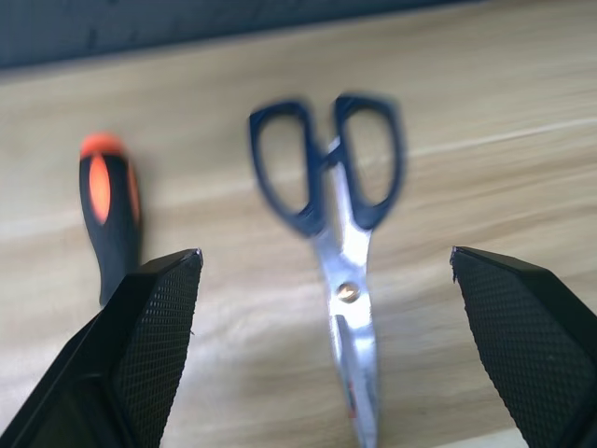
Question: What's the camera depth reading for the orange-and-black screwdriver at (111, 210)?
a) 19 centimeters
b) 10 centimeters
Answer: a

Question: What's the camera depth reading for the scissors at (340, 216)?
a) 31 centimeters
b) 20 centimeters
Answer: b

Question: how far away is the spot at (317, 147) from the camera in this shot
a) 6 centimeters
b) 9 centimeters
c) 14 centimeters
d) 22 centimeters
Answer: d

Question: Where along the depth axis is the spot at (222, 274), counting from the camera?
a) 32 centimeters
b) 19 centimeters
Answer: b

Question: Distance of the spot at (236, 401) from the lens?
a) 31 centimeters
b) 17 centimeters
Answer: b

Question: Is the spot at (289, 420) out past 30 centimeters from the camera?
a) Yes
b) No
Answer: b

Question: Along the viewing direction, how far away is the spot at (269, 434)?
a) 4 centimeters
b) 6 centimeters
c) 17 centimeters
d) 10 centimeters
Answer: c

